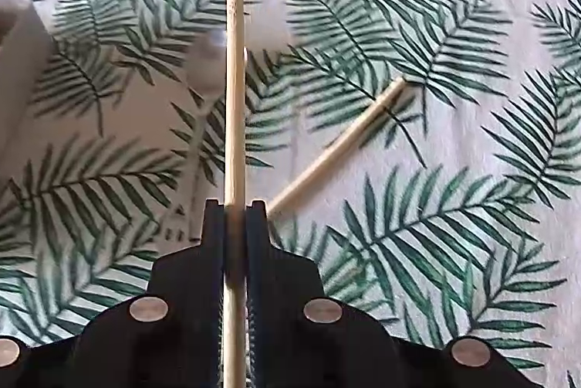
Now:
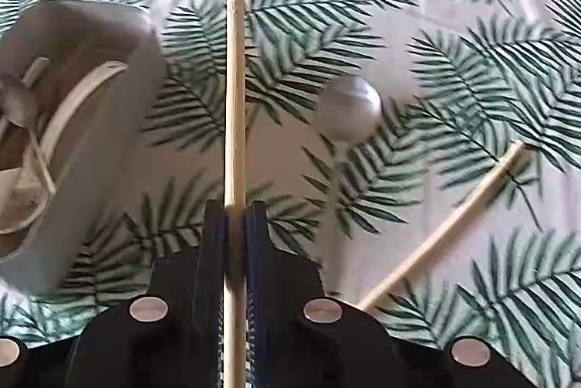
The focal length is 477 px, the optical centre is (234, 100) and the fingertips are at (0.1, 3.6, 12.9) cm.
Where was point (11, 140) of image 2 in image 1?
out of view
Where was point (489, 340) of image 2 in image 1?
[370, 286]
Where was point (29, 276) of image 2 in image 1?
out of view
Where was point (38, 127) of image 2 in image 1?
out of view
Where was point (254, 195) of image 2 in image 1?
[126, 153]
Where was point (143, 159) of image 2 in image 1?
[28, 129]
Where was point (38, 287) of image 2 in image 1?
out of view
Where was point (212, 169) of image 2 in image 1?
[87, 132]
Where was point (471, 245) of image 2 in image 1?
[343, 185]
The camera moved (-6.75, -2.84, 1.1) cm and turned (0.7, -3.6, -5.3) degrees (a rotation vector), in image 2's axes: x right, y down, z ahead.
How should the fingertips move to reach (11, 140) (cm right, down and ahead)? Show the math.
Match in image 1: out of view, so can't triangulate
Depth by eye ≈ 32.4 cm
Right of the camera ≈ -16.5 cm
Down from the camera ≈ 3.0 cm
From the fingertips = (right, down, depth) - fingertips = (-16.5, 3.0, 32.4) - (0.1, 3.6, 12.9) = (-16.6, -0.6, 19.5) cm
If I closed now, would that point be between the fingertips? no
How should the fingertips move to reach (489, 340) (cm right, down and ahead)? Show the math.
Match in image 1: (370, 286)
Lens distortion: too large to triangulate
Depth by eye ≈ 21.1 cm
Right of the camera ≈ 14.1 cm
Down from the camera ≈ 13.3 cm
From the fingertips = (right, down, depth) - fingertips = (14.1, 13.3, 21.1) - (0.1, 3.6, 12.9) = (14.0, 9.7, 8.2) cm
If I closed now, would that point be between the fingertips? no
